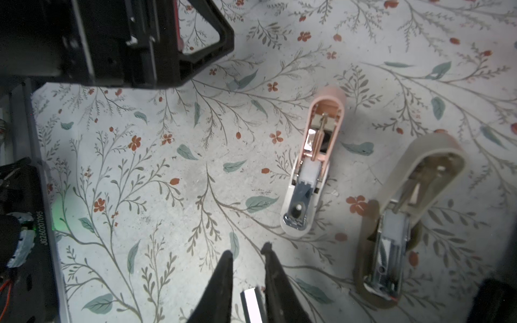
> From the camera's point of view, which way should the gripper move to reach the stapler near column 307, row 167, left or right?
right
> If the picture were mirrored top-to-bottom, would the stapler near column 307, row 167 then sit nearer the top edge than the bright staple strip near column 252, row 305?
no
